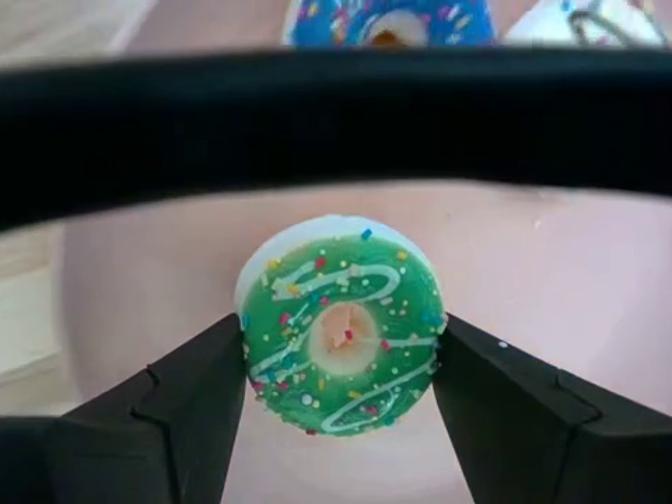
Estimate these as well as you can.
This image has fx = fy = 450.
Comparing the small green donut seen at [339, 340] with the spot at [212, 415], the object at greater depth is the small green donut seen at [339, 340].
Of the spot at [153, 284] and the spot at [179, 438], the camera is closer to the spot at [179, 438].
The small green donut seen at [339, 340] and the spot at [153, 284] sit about 6.4 centimeters from each other.
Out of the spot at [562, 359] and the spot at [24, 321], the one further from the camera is the spot at [562, 359].
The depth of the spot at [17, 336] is 13.7 centimeters.
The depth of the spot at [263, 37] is 12.9 centimeters.
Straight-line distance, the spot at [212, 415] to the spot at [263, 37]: 10.4 centimeters.
